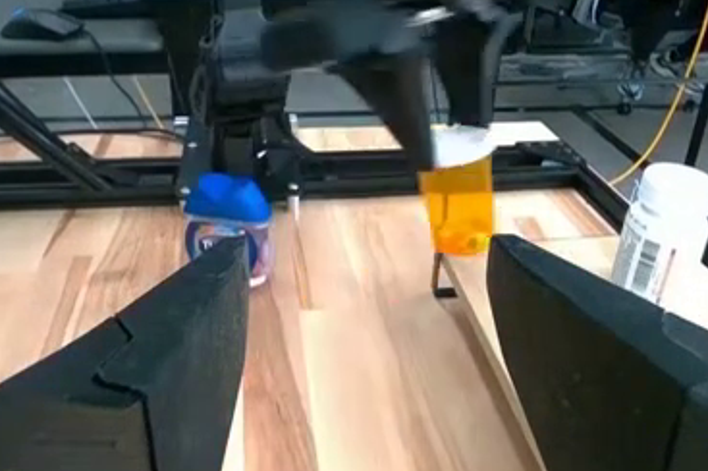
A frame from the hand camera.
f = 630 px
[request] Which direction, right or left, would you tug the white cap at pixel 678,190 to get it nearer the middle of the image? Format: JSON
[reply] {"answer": "left"}
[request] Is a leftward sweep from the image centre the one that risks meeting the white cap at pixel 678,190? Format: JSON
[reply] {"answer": "no"}
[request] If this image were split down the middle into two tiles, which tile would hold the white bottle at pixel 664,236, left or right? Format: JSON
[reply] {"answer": "right"}
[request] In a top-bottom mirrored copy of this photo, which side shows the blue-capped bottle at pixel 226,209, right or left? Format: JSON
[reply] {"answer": "left"}
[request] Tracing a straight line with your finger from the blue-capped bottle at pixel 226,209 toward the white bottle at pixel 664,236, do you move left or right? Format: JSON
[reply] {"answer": "right"}
